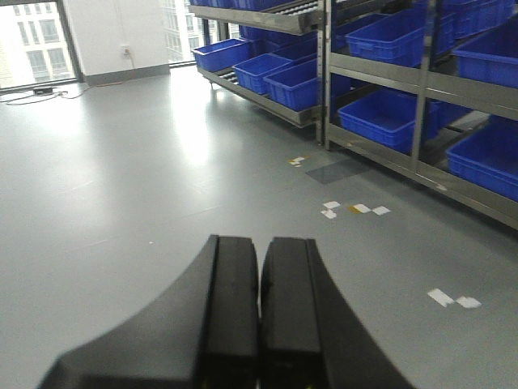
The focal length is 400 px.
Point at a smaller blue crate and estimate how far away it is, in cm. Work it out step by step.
Position in the image: (251, 72)
Opposite edges: (239, 83), (292, 63)
Span in the image = √((292 - 239)² + (83 - 63)²) = 57 px
Physical span ≈ 40.4 cm
Distance from the camera = focal length × physical span / span in the image = 400 × 40.4 / 57 = 283.5 cm
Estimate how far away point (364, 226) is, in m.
1.650
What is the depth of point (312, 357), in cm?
7.3
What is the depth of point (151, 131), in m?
2.807
